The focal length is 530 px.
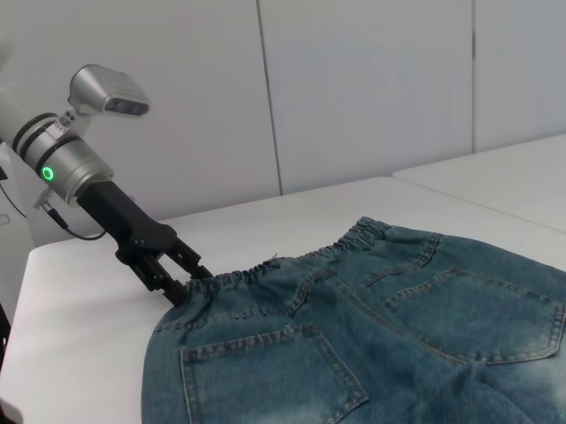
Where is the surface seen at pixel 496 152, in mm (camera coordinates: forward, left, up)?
(1039, -400, 118)

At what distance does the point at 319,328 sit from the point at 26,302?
356mm

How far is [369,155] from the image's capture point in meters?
0.973

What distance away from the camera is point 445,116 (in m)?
1.001

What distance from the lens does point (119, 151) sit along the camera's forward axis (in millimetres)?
831

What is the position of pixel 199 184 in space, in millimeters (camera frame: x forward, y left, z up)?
(888, 149, 48)

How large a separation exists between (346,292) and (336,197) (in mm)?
383

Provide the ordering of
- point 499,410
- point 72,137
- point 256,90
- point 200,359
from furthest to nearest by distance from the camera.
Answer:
point 256,90 > point 72,137 > point 200,359 > point 499,410

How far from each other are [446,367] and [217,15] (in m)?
0.629

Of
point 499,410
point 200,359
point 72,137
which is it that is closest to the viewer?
point 499,410

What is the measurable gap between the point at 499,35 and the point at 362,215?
0.474m

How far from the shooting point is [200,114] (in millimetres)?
852

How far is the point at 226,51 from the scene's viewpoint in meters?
0.834

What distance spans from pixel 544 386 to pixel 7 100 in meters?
0.532

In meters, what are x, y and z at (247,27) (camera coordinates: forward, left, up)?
(0.832, 0.065, 0.287)

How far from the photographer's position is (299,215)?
810 millimetres

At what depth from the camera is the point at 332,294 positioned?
0.510 meters

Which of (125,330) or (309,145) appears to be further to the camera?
(309,145)

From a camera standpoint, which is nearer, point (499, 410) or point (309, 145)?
point (499, 410)

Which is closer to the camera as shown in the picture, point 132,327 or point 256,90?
point 132,327

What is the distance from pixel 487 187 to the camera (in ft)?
2.706

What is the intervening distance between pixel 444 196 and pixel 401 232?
23.5 centimetres

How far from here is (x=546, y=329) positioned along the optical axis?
0.421 m
